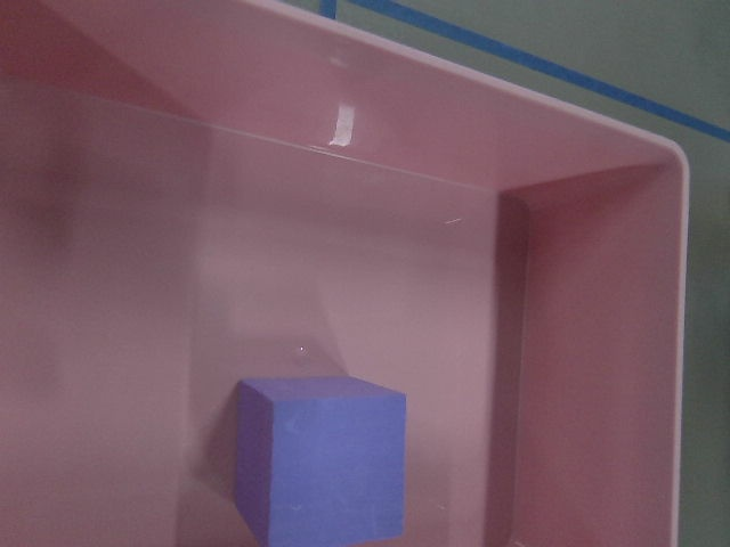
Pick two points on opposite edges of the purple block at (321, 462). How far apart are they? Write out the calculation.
Physical span ≈ 7.8 cm
Edges: (237, 462), (403, 462)
Span in the image = 403 - 237 = 166 px
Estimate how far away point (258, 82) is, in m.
0.220
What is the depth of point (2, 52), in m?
0.208
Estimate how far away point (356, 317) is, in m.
0.291
